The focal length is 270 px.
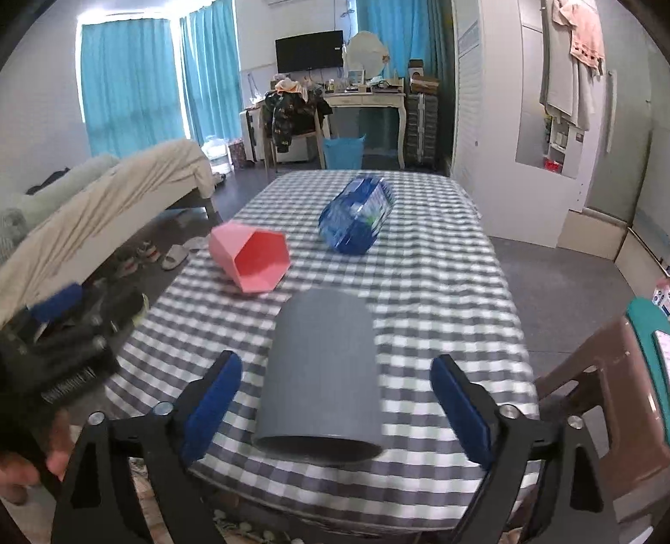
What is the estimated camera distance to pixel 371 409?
116 millimetres

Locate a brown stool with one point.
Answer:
(613, 380)

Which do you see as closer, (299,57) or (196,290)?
(196,290)

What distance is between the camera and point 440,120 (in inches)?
78.22

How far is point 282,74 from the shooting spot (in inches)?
84.80

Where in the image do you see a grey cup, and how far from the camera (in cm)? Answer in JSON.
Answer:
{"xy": [322, 376], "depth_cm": 12.1}

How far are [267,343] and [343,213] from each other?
0.502 ft

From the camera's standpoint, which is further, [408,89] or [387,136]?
[387,136]

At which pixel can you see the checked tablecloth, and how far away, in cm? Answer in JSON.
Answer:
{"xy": [445, 294], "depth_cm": 24.6}

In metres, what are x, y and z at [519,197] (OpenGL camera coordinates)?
(0.946, 0.393, -1.089)

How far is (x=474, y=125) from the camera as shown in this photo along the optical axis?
1111 millimetres

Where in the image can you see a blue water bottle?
(359, 219)

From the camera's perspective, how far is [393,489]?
119mm

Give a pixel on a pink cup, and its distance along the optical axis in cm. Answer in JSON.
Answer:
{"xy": [251, 262], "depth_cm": 29.9}

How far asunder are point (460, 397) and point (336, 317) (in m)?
0.090

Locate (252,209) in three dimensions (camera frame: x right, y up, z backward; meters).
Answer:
(-0.145, 0.110, -0.444)

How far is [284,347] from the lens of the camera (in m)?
0.142

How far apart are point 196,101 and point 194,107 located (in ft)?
0.320

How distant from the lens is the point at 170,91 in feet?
7.806

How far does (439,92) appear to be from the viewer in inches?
72.44

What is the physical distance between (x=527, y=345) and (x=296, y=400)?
37.61 inches

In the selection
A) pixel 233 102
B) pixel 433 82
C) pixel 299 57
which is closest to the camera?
pixel 433 82
